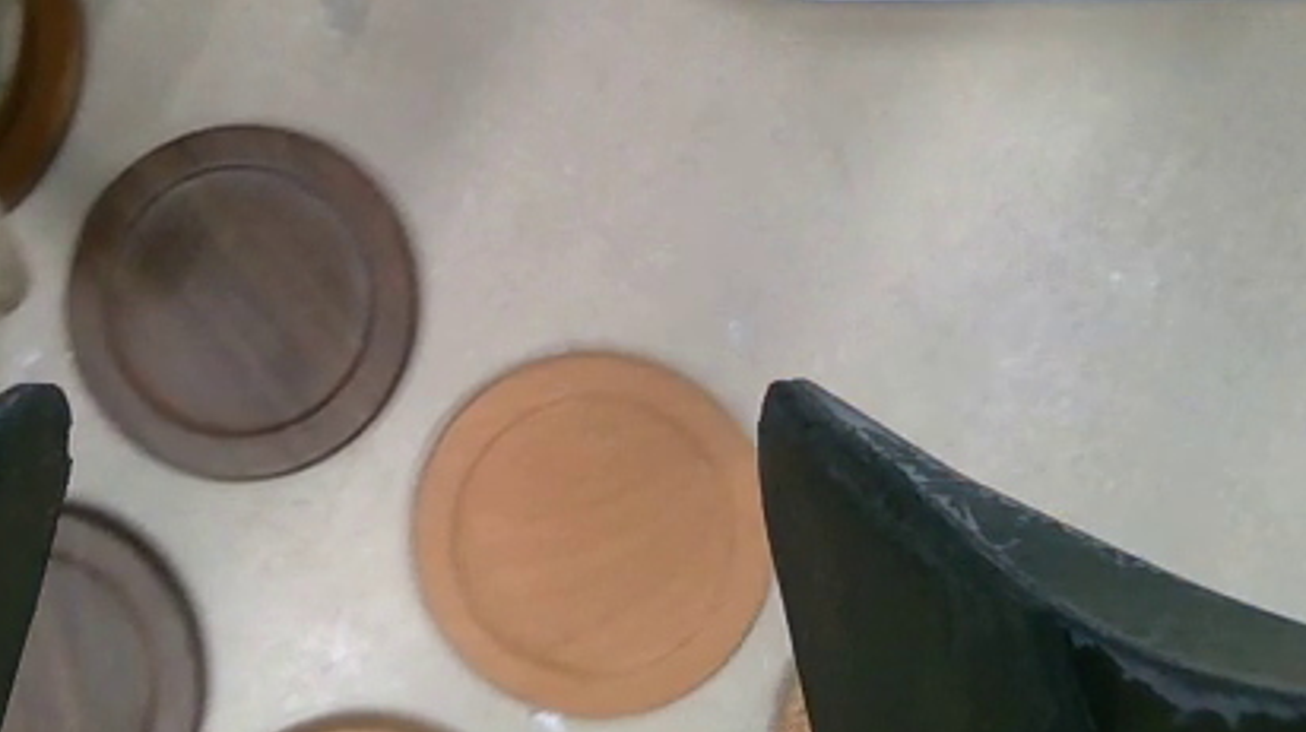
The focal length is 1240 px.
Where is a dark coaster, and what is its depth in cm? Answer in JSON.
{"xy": [242, 274], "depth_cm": 31.3}
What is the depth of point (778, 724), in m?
0.31
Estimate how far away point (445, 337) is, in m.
0.32
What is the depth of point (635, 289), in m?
0.32
